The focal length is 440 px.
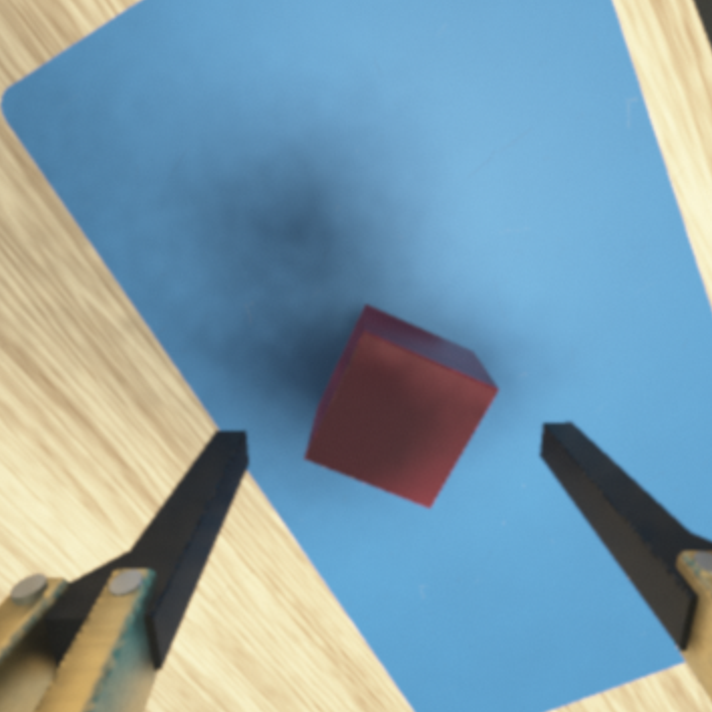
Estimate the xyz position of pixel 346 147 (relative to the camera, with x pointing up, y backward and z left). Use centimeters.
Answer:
(8.0, -16.2, 0.3)

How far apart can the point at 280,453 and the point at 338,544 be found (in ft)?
0.18

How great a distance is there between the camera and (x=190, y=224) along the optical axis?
0.17 metres

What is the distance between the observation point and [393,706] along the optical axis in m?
0.26

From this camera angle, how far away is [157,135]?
0.16 m

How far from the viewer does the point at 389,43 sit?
0.490ft

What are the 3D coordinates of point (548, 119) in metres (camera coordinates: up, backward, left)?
(0.089, -0.156, -0.071)

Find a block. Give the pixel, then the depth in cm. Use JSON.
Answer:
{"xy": [399, 409], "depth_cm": 15.2}

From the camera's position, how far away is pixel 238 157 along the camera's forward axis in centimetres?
16.5

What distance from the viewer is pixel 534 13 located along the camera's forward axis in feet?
0.47

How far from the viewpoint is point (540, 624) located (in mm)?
237

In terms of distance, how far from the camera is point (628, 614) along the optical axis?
23.3 centimetres

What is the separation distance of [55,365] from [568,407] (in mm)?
225
